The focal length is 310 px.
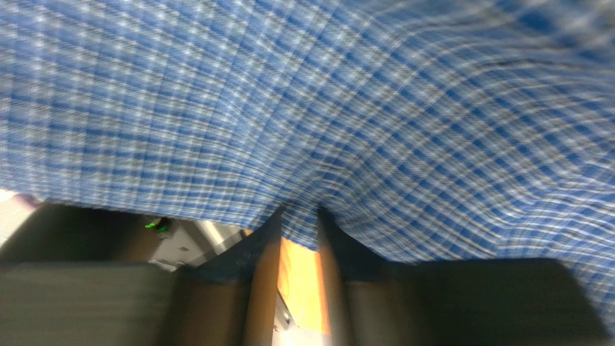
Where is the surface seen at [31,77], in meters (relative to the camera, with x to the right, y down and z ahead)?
(-0.085, -0.030, 0.096)

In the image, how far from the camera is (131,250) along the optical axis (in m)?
0.154

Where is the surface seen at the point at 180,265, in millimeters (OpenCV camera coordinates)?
(-105, 80, 264)

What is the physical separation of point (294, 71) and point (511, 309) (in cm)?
7.8

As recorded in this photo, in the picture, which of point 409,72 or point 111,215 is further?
point 111,215

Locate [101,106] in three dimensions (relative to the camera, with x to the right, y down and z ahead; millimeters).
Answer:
(-66, -21, 100)

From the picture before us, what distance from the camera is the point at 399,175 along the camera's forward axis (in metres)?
0.108

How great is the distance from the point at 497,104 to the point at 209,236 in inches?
7.45

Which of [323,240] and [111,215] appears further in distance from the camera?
[111,215]

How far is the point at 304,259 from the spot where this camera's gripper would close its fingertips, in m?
0.070

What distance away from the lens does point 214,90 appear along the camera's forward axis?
9.9 cm

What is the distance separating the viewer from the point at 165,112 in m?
0.102

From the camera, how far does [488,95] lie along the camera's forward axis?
84mm

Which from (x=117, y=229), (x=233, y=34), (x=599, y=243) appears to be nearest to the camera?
(x=233, y=34)

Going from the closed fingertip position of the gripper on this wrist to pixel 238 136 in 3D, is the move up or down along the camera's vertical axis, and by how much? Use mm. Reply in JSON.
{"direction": "up", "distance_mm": 30}

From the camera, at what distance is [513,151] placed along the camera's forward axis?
0.299 feet

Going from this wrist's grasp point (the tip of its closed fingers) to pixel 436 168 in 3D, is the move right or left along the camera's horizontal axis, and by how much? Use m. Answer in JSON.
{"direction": "right", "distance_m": 0.044}

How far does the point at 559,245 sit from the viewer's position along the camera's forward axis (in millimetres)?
115

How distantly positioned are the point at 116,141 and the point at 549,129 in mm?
136

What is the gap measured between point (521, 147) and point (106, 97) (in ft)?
0.421

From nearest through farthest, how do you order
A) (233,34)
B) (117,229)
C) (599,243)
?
(233,34), (599,243), (117,229)

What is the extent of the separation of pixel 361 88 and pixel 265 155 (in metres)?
0.045

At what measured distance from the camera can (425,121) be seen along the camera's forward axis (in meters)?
0.094

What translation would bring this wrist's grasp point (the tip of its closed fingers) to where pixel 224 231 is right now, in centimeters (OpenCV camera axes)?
(-5.5, 2.4, 6.7)

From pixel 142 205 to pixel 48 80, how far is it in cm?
5.4

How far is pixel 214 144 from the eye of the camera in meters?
0.114
